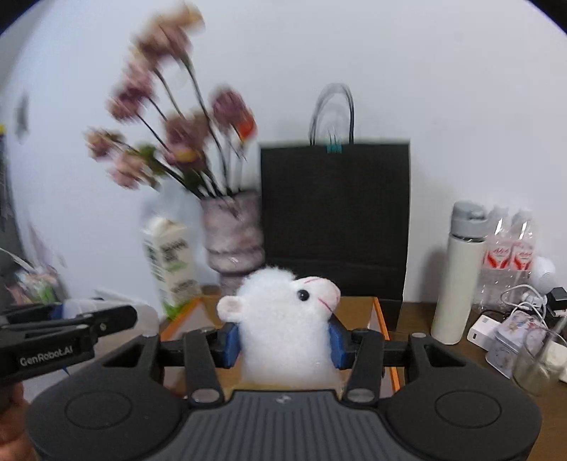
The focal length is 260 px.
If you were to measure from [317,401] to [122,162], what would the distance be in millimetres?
464

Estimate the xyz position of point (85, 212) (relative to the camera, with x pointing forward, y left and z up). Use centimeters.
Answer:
(82.9, 80.5, 17.1)

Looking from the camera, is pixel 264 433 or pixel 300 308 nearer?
pixel 264 433

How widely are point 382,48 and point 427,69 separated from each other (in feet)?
0.304

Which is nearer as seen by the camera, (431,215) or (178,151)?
(178,151)

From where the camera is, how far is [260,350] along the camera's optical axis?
0.377 ft

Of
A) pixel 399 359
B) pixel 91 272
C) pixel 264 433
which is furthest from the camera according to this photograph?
pixel 91 272

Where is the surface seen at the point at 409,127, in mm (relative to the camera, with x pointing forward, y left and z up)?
(401, -225, 232)

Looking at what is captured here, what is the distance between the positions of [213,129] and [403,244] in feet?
1.130

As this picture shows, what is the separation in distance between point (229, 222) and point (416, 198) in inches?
14.00

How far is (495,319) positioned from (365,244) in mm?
331

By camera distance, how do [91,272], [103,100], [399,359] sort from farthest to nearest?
[91,272]
[103,100]
[399,359]

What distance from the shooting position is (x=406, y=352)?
8.5 centimetres

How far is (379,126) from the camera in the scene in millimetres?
419

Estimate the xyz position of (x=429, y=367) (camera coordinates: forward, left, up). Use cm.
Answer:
(6.5, -4.3, -3.3)

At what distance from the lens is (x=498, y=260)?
0.375 m

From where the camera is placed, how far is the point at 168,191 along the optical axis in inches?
25.34

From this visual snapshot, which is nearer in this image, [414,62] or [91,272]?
[414,62]

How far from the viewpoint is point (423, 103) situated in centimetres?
37.2

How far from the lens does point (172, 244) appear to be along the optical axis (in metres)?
0.453

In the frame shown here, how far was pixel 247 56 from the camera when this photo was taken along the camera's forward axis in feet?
1.403

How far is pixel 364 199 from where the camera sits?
38.2 centimetres

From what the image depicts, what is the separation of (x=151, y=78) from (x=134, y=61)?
6.2 centimetres
